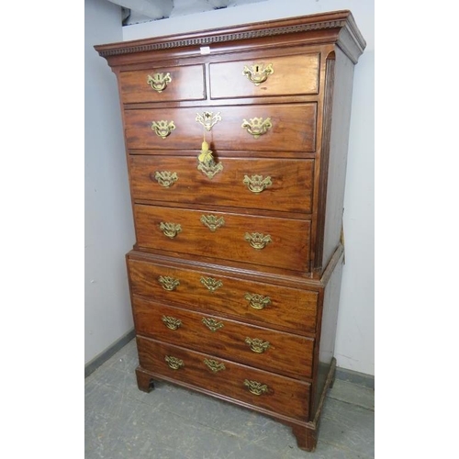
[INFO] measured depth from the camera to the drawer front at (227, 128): 2.0 m
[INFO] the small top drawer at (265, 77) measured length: 0.4 m
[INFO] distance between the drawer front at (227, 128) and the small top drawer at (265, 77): 0.3 m
